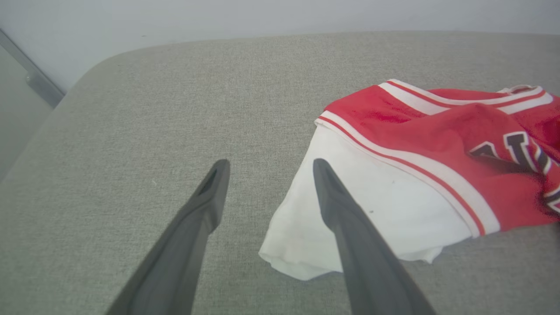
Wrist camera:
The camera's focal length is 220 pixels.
1. The spot at (70, 153) from the spot at (449, 207), distance? Give it in cm. Just the number.
34.3
2. camera to the spot at (229, 302) distance pls
Give it in cm. Just the number.
13.6
3. Is the spot at (502, 85) nearer to the point the photo was taken from than the spot at (88, 226)? (Y/N)
N
4. What's the distance to the spot at (449, 207) from the camera position? Give it in cm. Just the number.
13.7
5. the spot at (397, 234) vs the spot at (70, 153), which is further away
spot at (70, 153)
6. Is the separation between the spot at (87, 241) and the camera under 32 centimetres? (Y/N)
Y
7. Please compute the straight-line distance between the spot at (87, 241) and the spot at (502, 85). Give it in cm. Just the number.
44.3
8. Could you tell me how far apart the spot at (229, 302) and the spot at (397, 234) really are? Give it in cm. Just the number.
12.0
